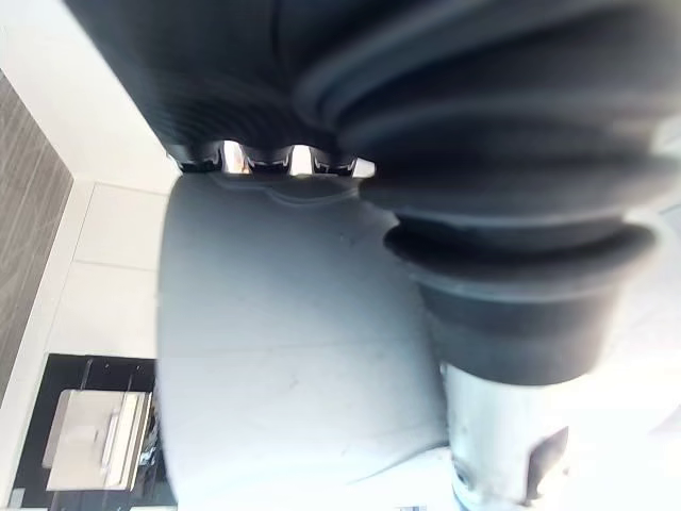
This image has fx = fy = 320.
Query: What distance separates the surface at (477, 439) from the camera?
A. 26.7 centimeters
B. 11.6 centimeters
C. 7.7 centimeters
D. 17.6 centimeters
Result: C
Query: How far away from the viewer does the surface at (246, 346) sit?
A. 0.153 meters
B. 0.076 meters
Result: B
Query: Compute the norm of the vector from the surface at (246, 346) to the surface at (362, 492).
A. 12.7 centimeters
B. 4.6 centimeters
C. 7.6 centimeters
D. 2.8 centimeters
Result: B
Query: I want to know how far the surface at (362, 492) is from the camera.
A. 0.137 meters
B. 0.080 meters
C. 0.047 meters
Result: B
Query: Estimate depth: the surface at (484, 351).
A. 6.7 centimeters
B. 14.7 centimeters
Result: A
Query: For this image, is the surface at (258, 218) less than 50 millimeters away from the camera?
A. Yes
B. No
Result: B
